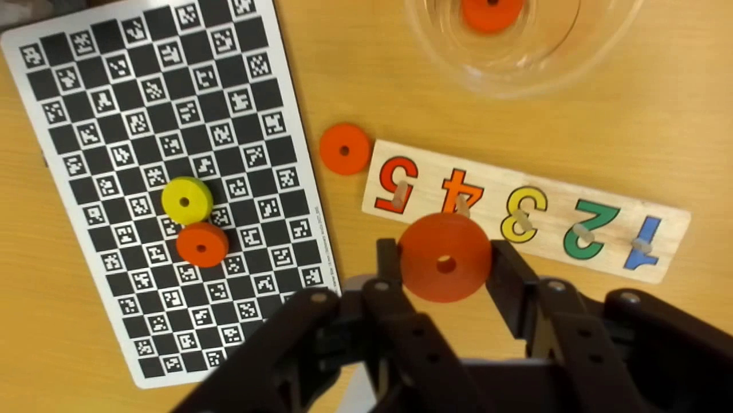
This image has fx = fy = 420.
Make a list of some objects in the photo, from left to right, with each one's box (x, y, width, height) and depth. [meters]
black and white checkerboard: [2, 0, 337, 388], 0.302 m
yellow wooden disc: [161, 177, 52, 48], 0.316 m
wooden number peg board: [362, 141, 329, 142], 0.287 m
clear plastic bowl: [405, 0, 238, 98], 0.267 m

